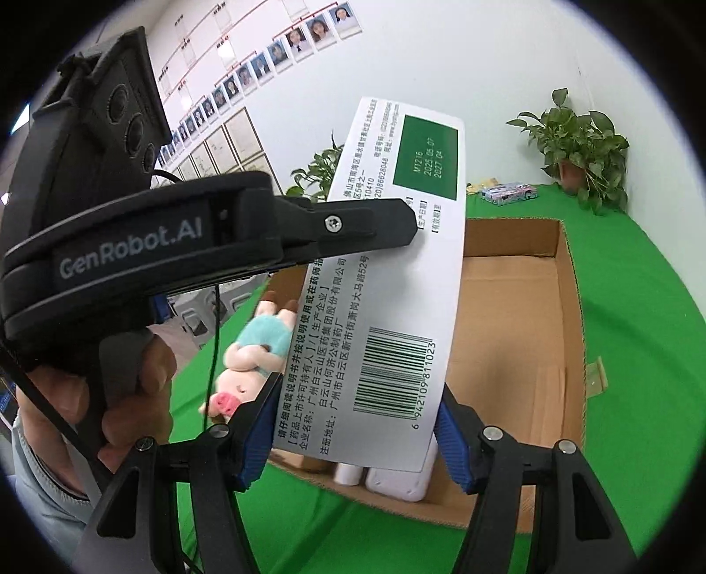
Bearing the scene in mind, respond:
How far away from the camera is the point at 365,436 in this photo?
9.6 centimetres

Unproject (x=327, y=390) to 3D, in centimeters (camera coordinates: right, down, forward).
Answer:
(-1.0, 3.4, 9.9)

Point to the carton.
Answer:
(569, 309)

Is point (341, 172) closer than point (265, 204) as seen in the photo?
No

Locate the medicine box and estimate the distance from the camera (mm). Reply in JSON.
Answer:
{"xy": [388, 309], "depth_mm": 104}

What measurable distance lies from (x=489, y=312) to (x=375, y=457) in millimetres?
256

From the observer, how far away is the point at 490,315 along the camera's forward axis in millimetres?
291

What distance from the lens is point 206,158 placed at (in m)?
1.441

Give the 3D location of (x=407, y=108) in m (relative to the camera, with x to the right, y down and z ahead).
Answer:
(0.030, -0.111, 0.124)

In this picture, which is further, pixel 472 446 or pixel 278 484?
pixel 278 484

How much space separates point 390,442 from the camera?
0.313 ft

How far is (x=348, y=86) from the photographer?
2.848 feet

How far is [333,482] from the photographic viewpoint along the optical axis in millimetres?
205

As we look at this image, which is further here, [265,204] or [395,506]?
[395,506]

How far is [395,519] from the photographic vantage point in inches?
7.80

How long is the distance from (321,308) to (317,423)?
0.148 ft

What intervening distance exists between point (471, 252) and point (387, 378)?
1.028 feet

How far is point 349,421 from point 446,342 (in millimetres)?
49

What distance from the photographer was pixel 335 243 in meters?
0.090
